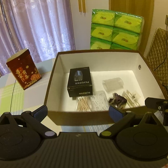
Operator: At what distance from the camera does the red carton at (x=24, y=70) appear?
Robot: Roughly 32.0 cm from the viewpoint.
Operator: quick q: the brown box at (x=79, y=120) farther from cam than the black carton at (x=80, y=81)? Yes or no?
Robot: No
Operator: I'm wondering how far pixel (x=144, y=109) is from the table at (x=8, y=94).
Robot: About 55.3 cm apart.
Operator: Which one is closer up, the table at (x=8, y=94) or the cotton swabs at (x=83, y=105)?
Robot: Going with the cotton swabs.
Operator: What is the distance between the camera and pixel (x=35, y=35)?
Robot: The camera is 104.9 cm from pixel (x=35, y=35).
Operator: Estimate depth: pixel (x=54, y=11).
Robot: About 89.8 cm from the camera.
